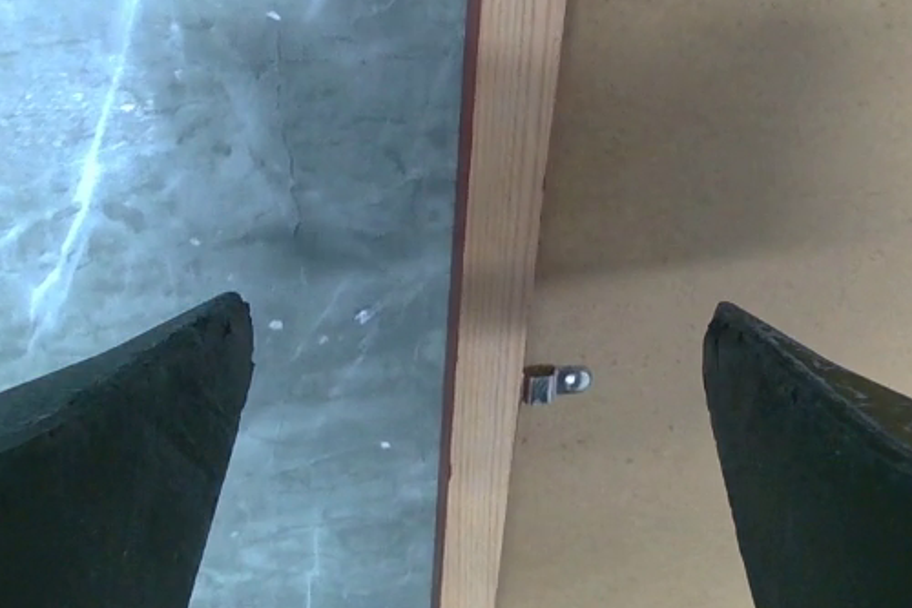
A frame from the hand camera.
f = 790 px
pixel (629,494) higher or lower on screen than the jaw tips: Lower.
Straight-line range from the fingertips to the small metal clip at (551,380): 4.4 cm.
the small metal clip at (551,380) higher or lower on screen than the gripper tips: Lower.
